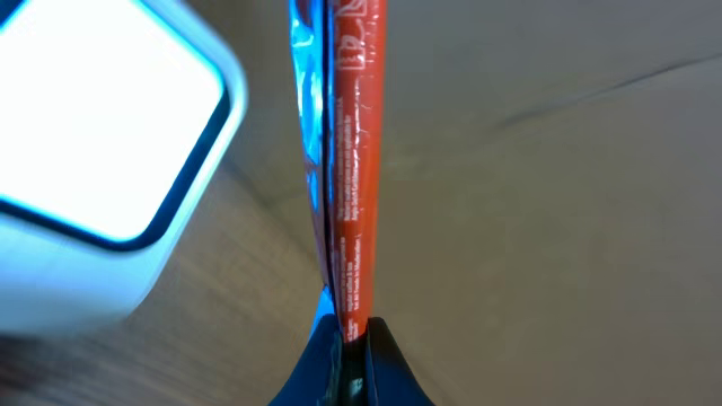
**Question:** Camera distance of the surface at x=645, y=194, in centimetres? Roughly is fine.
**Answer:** The camera is 20 cm from the surface at x=645, y=194.

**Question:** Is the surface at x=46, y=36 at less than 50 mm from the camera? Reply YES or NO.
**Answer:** NO

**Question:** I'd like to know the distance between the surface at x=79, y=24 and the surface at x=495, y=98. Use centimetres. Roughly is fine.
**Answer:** About 18 cm apart.

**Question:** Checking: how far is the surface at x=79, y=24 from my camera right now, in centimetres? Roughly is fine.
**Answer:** I'd estimate 12 cm.

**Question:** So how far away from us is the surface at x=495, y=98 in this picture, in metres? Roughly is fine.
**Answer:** Approximately 0.19 m.

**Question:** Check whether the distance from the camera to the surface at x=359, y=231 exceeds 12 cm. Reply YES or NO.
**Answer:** NO

